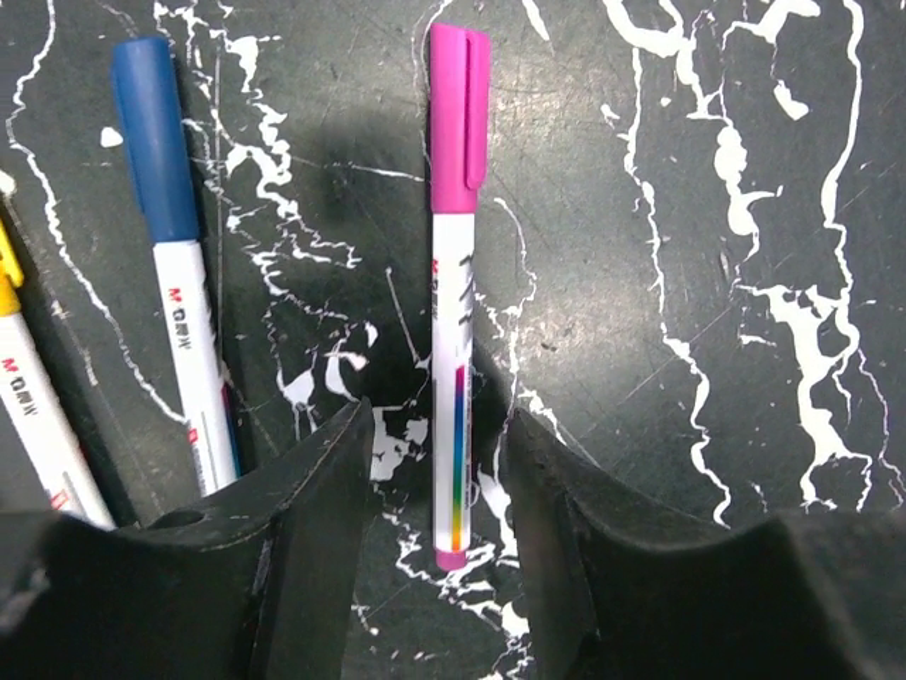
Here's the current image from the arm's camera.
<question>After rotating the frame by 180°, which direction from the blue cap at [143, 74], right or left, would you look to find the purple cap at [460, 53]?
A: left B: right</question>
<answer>A</answer>
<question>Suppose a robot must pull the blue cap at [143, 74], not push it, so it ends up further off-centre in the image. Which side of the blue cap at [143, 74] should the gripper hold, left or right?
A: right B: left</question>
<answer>B</answer>
